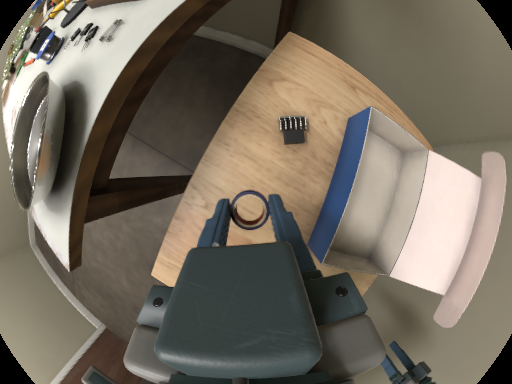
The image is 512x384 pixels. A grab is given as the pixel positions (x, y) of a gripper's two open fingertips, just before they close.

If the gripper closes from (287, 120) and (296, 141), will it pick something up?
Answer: No

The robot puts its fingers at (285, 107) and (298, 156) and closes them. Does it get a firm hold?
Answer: Yes

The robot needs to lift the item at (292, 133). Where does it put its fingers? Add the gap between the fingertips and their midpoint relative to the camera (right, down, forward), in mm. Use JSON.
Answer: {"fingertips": [[271, 131], [311, 130]], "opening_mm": 63, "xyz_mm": [55, -92, 253]}

